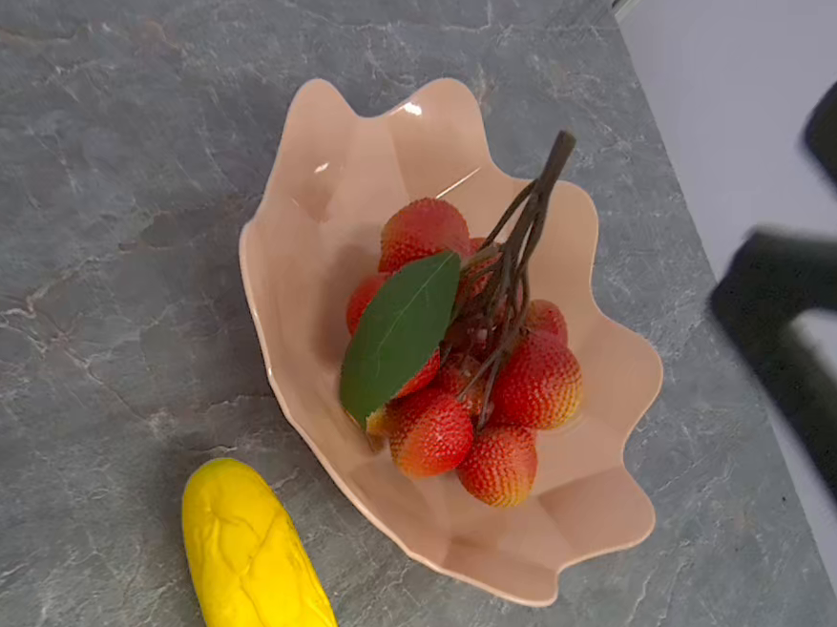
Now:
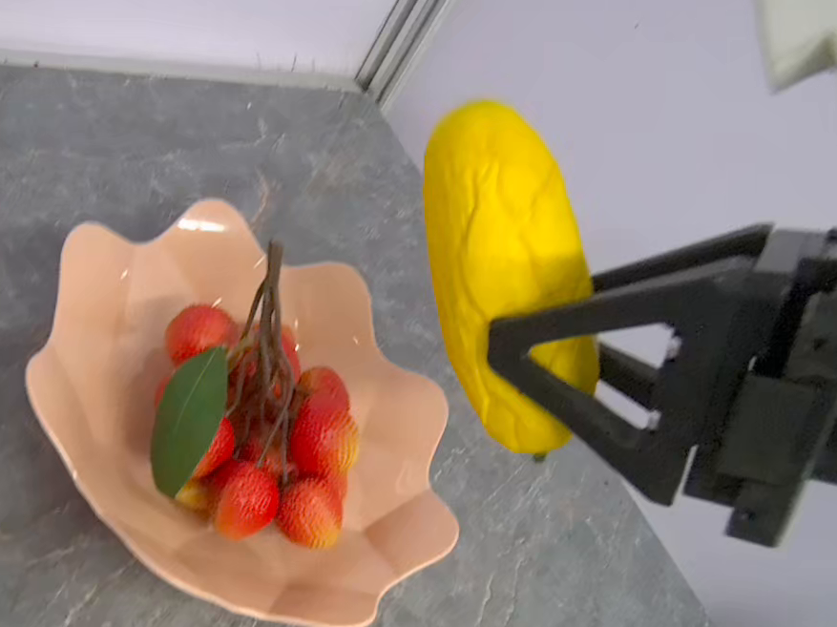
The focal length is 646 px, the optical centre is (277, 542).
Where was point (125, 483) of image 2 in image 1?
[308, 387]
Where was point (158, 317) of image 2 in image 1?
[367, 208]
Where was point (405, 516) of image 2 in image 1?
[585, 490]
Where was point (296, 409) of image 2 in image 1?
[515, 345]
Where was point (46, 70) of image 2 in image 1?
out of view
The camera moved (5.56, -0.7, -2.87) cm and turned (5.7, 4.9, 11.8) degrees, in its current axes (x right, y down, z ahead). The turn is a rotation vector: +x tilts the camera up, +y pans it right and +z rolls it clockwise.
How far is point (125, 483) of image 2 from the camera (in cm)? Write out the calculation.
In image 1: (308, 387)
Lens distortion: small, but non-square pixels can throw off triangulation
Depth by eye ~ 33.0 cm
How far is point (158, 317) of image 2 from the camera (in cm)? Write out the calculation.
In image 1: (367, 208)
Lens distortion: small, but non-square pixels can throw off triangulation
Depth by eye ~ 38.5 cm
